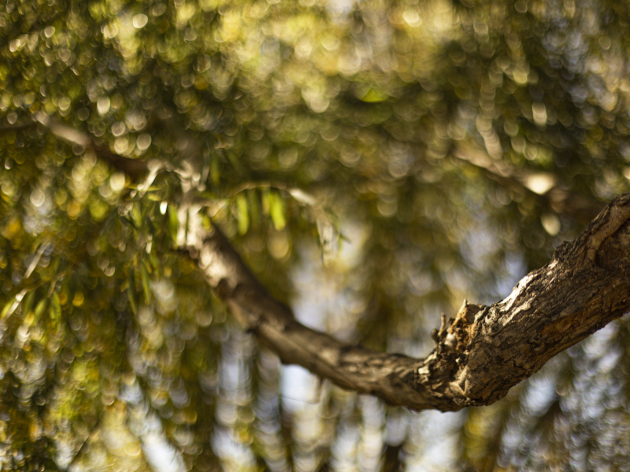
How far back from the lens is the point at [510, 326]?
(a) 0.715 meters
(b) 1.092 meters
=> a
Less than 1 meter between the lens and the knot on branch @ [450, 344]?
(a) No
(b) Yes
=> b
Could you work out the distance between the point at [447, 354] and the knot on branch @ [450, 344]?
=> 0.014 meters.
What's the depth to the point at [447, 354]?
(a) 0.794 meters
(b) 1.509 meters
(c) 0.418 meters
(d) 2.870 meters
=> a
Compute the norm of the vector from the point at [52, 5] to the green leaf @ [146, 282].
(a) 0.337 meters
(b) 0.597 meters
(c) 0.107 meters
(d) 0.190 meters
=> b
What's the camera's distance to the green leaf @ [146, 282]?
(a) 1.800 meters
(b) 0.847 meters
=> b
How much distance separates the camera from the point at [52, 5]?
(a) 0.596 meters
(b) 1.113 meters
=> b
